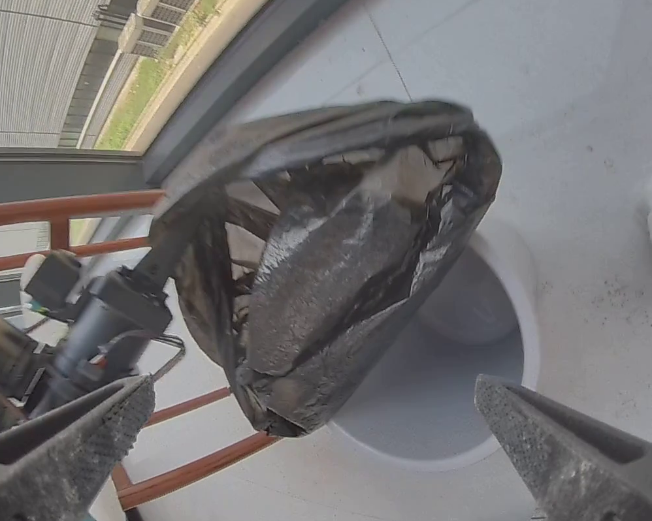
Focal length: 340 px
The actual distance between the spot at x=560, y=187 and the spot at x=625, y=231 is close to 9 cm.
Seen from the camera, the spot at x=550, y=213 lies at a depth of 36 cm.
Ranking the spot at x=502, y=38 and the spot at x=310, y=454 by depth, the farther comes out as the spot at x=310, y=454.
The distance from the spot at x=310, y=454 to the spot at x=502, y=38 is 84 cm.
Between the spot at x=369, y=451 and the spot at x=560, y=187, the greater distance from the camera belongs to the spot at x=560, y=187.
The scene depth at the spot at x=592, y=2 is 27 cm.
distance from the spot at x=592, y=2 to the spot at x=550, y=213 is roughly 27 cm
The distance between the lens and the spot at x=625, y=231 is 31 cm.
